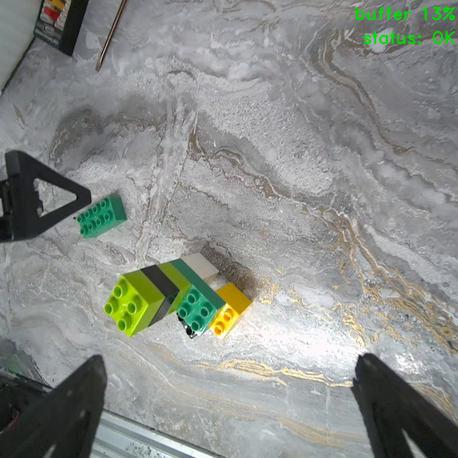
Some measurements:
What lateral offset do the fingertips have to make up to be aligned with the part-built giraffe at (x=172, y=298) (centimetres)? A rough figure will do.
left: 5

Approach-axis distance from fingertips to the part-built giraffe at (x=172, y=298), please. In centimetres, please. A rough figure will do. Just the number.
10

